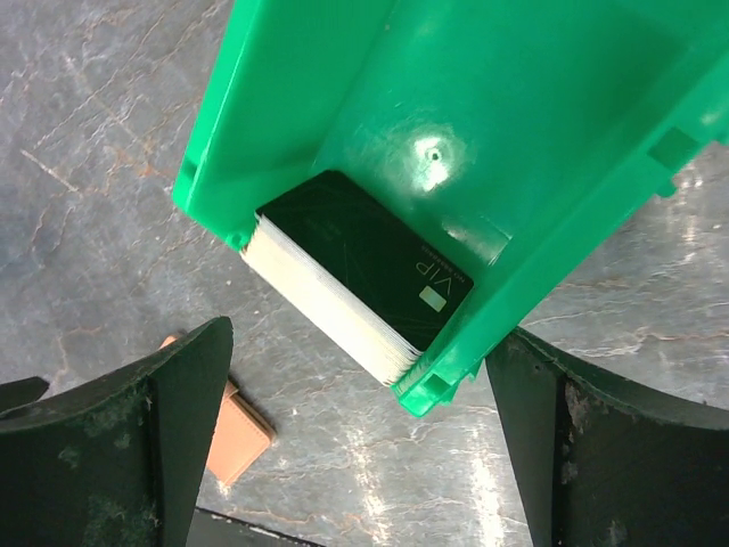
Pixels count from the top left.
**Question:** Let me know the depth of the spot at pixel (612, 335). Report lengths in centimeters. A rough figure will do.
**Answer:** 19 cm

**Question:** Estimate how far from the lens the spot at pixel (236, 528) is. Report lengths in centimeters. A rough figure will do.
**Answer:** 39 cm

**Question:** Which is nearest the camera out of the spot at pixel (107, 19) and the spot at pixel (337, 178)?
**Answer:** The spot at pixel (337, 178)

